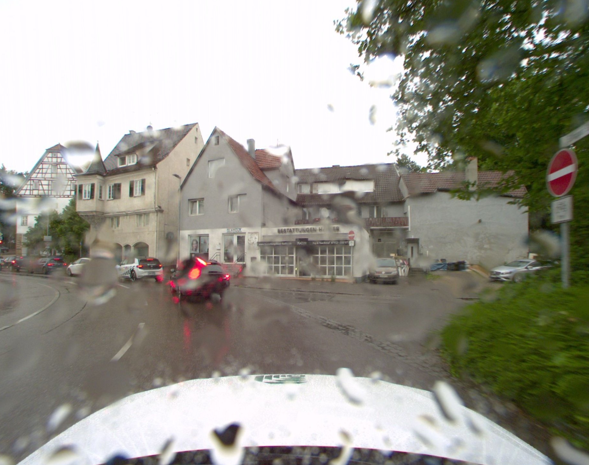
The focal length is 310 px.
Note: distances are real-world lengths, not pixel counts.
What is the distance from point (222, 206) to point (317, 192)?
466 inches

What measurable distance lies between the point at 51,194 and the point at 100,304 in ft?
175

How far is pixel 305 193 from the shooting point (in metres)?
32.8

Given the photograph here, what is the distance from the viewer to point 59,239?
42489mm

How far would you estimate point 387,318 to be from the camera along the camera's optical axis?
326 inches

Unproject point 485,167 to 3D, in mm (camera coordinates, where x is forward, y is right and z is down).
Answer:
(6719, 3853, -1274)

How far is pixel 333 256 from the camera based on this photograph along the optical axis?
21193mm

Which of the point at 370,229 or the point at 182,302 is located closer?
the point at 182,302

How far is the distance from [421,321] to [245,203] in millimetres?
17986

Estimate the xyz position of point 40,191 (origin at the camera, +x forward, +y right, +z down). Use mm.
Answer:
(50106, -42431, -6764)

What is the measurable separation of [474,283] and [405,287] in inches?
211

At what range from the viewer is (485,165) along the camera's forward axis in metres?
6.68

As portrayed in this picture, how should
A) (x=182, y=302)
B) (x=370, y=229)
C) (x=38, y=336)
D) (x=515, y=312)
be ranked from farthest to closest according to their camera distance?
1. (x=370, y=229)
2. (x=182, y=302)
3. (x=38, y=336)
4. (x=515, y=312)

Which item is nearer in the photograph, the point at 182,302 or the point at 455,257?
the point at 182,302

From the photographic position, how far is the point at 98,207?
2886 cm

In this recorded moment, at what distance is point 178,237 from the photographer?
25.5 meters

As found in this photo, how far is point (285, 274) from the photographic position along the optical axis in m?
21.5

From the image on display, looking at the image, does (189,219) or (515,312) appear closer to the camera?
(515,312)

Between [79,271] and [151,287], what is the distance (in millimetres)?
8716

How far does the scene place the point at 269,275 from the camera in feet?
71.6

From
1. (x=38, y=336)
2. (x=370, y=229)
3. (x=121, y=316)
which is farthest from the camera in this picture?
(x=370, y=229)

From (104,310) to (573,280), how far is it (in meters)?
10.6

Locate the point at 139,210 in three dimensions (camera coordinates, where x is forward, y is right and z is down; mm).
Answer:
(27395, -14006, -1934)
